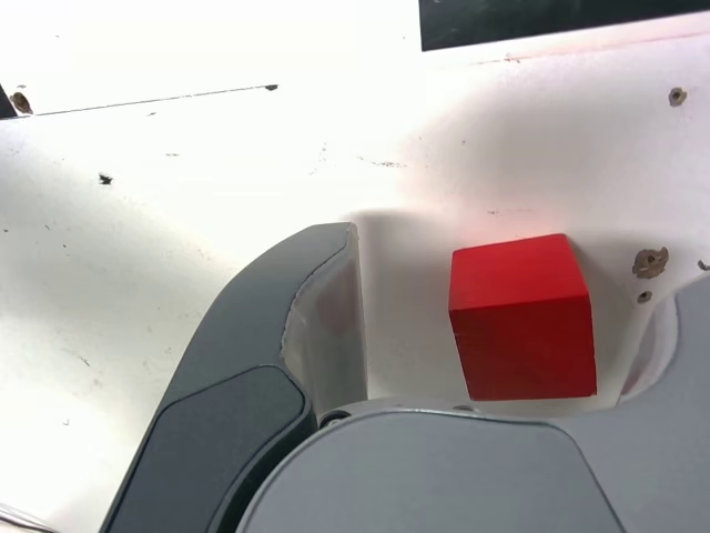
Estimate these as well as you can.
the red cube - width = 1.5 inches
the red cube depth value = 5.0 inches
